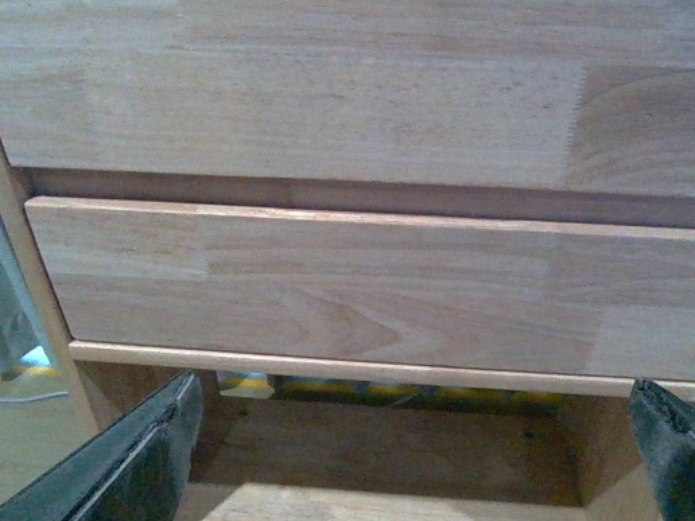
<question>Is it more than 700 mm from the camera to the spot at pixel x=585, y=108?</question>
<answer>no</answer>
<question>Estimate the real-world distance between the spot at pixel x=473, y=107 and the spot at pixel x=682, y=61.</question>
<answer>12.1 cm</answer>
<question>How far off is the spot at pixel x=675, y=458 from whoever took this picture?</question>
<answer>8.4 cm</answer>
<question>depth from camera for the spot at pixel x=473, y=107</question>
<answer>33.5 cm</answer>
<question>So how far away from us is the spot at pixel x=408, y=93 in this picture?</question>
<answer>33.5 cm</answer>
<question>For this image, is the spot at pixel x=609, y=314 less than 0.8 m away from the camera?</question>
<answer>yes</answer>
